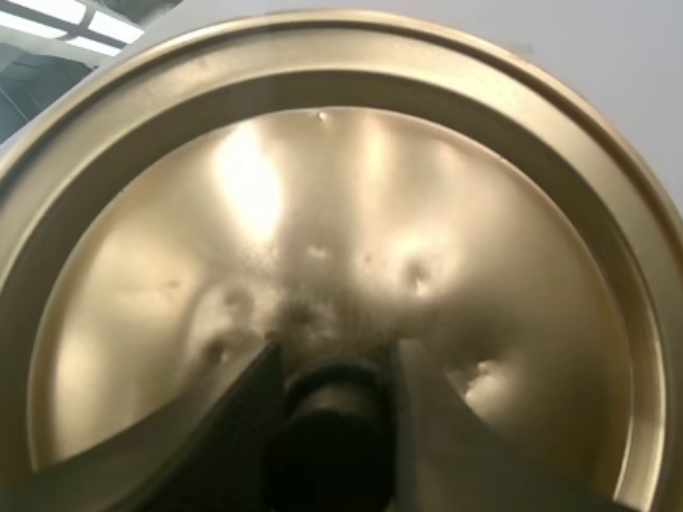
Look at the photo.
Who's farther from the camera here, pixel (630,5) or pixel (346,437)? Pixel (630,5).
Distance, pixel (655,100) to pixel (591,71)? Approximately 4 centimeters.
Range to pixel (473,0)? Approximately 32 centimeters.
Length of the straight line joining pixel (502,13) and pixel (570,38)? Approximately 4 centimeters.
